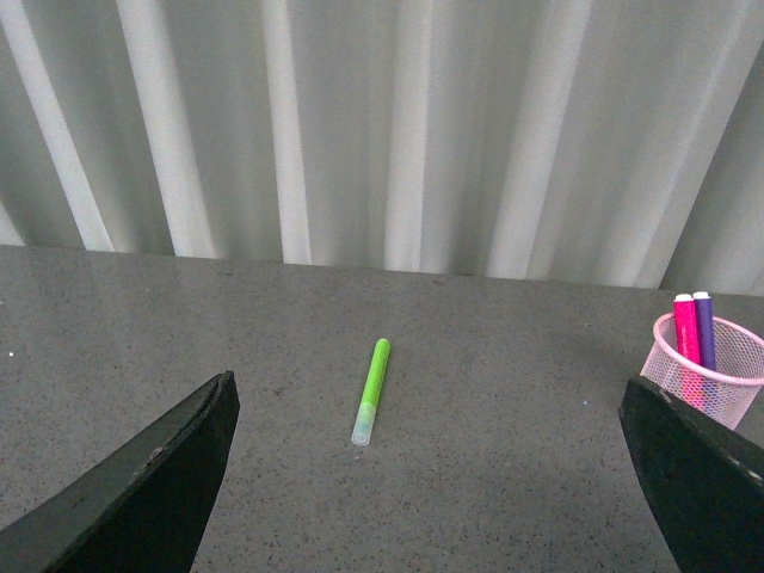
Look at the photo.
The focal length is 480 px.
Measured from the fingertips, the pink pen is thirty-eight centimetres away.
